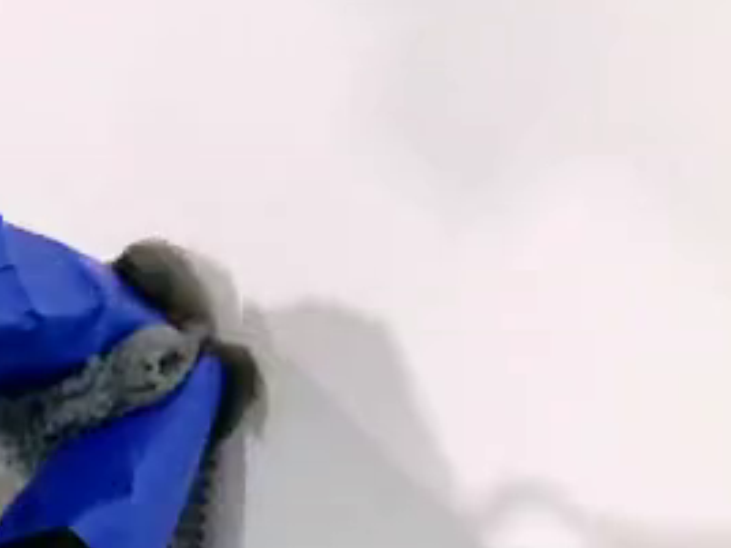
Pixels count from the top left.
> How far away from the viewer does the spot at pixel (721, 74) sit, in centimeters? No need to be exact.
9
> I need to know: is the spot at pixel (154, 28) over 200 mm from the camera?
no
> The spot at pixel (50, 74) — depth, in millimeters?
122
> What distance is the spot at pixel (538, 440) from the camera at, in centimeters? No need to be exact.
11
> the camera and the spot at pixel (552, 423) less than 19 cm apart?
yes
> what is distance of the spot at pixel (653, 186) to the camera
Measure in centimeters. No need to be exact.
10
